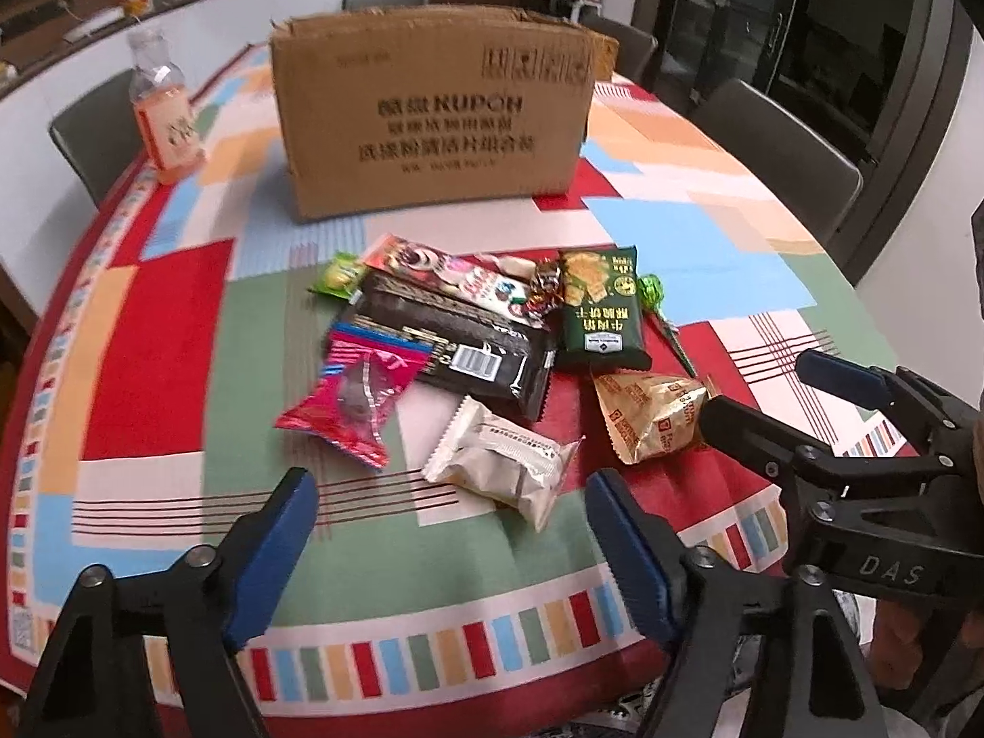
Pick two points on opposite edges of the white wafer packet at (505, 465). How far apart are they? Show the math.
Physical size ≈ 5.9 cm
Endpoints: (440, 439), (560, 487)
Apparent size = √((560 − 440)² + (487 − 439)²) = 129 px
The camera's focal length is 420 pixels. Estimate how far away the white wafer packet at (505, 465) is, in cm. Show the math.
Distance = focal length × physical size ÷ apparent size = 420 × 5.9 ÷ 129 = 19.2 cm
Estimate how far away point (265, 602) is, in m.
0.074
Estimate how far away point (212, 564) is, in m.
0.068
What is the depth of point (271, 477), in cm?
19.0
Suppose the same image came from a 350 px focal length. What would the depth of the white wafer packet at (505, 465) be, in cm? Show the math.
Distance = focal length × physical size ÷ apparent size = 350 × 5.9 ÷ 129 = 16.0 cm
